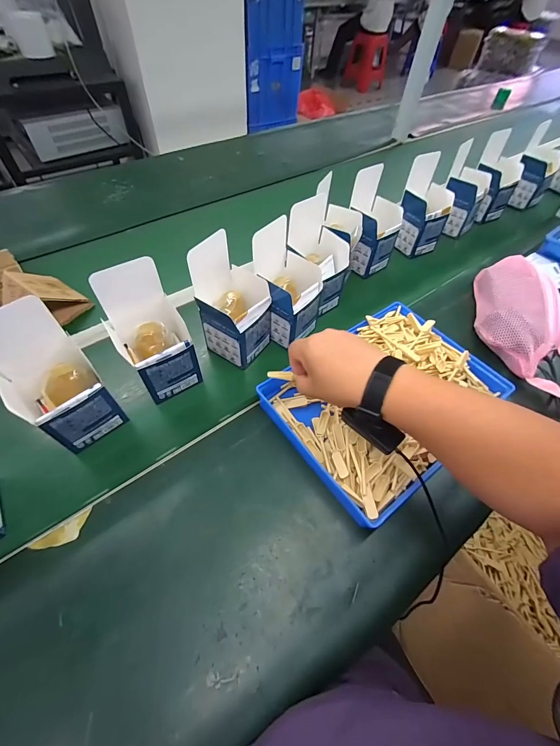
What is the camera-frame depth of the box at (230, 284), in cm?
48.9
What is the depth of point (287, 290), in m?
0.463
